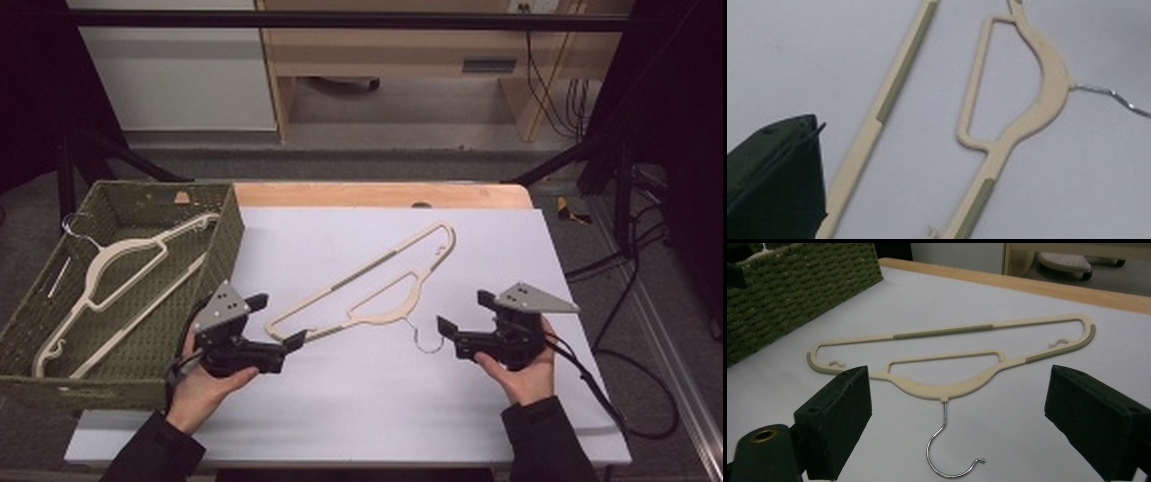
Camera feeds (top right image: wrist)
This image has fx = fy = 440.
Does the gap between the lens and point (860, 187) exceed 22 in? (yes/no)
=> No
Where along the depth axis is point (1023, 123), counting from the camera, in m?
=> Around 0.282 m
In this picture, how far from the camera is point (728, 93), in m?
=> Around 0.297 m
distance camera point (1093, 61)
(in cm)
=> Around 33.8 cm
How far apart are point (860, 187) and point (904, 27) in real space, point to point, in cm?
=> Around 16.1 cm
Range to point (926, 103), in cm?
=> Around 29.6 cm
